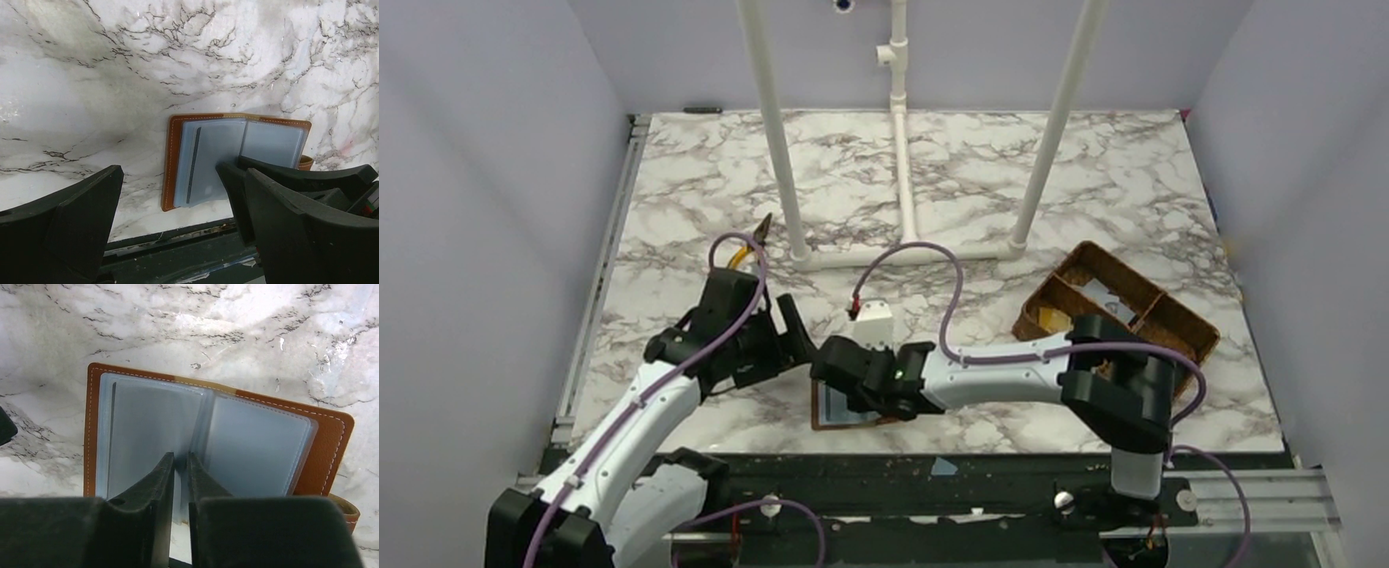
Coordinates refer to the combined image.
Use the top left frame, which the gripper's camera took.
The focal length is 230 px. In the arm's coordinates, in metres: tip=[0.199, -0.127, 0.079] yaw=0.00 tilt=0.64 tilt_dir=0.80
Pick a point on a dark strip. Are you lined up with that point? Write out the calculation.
Dark strip: pixel (193, 166)
Going straight down, the gripper lands at: (147, 137)
Offset right in the picture ≈ 0.040 m
Offset up in the picture ≈ -0.036 m
Picture right, in the arm's axes = (cos(yaw), sin(yaw)) = (cos(0.00), sin(0.00)) = (1.000, 0.000)
Picture up, in the arm's axes = (-sin(yaw), cos(yaw)) = (0.000, 1.000)
Move = offset right × picture right + offset up × picture up = 0.040 × (1.000, 0.000) + (-0.036) × (0.000, 1.000) = (0.040, -0.036) m
Target = tip + move = (0.199, -0.127) + (0.040, -0.036) = (0.239, -0.163) m
Length of the move = √(0.040² + (-0.036)²) = 0.054 m
Lined up (within 0.02 m)? 0.054 ≥ 0.02, so no
